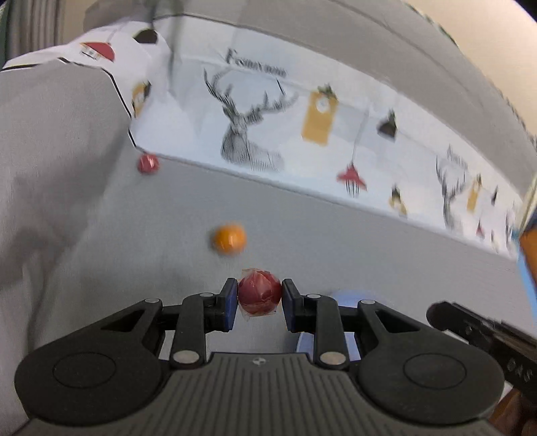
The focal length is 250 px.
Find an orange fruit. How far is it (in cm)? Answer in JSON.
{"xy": [229, 239], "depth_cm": 30.2}
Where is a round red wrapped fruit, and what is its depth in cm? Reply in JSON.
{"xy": [259, 292], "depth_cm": 13.7}
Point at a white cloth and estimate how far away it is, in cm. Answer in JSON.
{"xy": [269, 121], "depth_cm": 46.8}
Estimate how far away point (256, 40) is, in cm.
38.9
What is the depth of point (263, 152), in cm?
46.6
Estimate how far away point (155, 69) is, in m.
0.36
